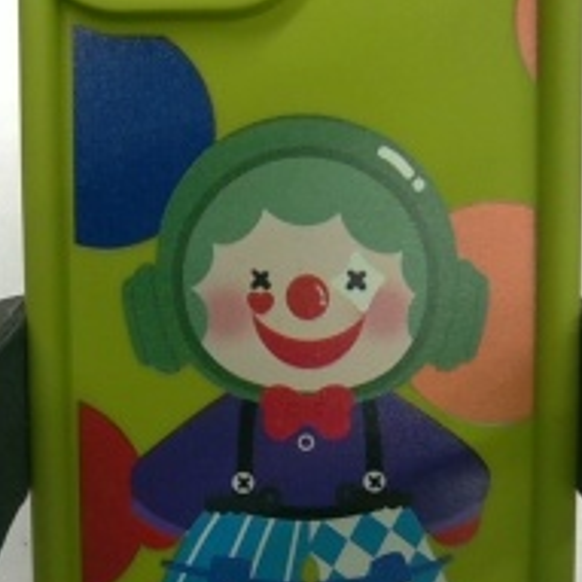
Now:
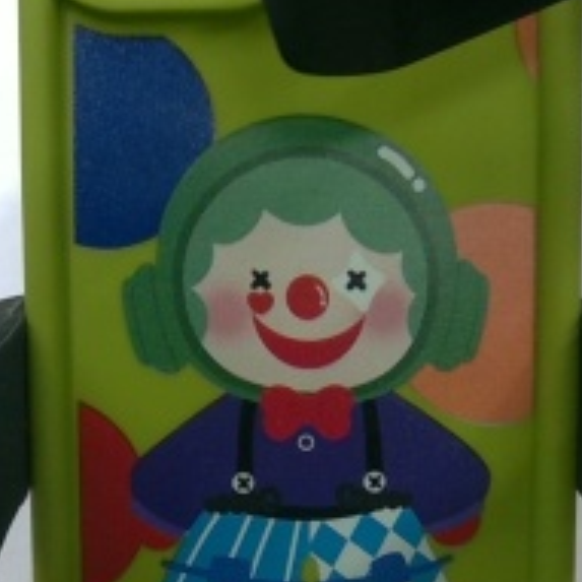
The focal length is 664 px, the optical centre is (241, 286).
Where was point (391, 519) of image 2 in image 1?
moved
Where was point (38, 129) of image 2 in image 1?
moved
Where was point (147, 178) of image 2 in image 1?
moved
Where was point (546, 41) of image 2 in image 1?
moved
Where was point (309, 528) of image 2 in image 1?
moved
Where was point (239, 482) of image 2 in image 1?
moved
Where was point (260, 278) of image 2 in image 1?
moved
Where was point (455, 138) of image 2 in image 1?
moved
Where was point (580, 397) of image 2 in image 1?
on the gripper
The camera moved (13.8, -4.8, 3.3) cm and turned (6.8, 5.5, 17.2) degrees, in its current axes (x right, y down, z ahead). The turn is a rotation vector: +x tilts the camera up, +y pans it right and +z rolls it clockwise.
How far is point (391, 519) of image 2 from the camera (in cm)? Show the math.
Match in image 1: it moved, so can't triangulate
Depth by eye: about 8.3 cm
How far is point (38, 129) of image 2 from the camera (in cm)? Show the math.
Match in image 1: it moved, so can't triangulate
Depth by eye: about 8.0 cm
